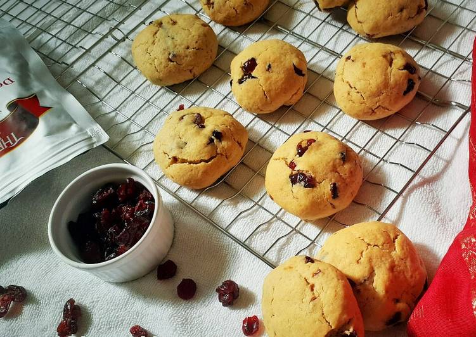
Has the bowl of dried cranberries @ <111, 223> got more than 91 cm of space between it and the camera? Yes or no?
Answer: no
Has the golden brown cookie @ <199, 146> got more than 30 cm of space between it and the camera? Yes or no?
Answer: yes
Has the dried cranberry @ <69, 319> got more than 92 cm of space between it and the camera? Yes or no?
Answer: no
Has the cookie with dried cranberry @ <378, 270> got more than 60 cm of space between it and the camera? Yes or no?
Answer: no
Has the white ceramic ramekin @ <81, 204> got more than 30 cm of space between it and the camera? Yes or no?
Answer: yes
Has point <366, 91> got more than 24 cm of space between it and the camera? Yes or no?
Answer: yes
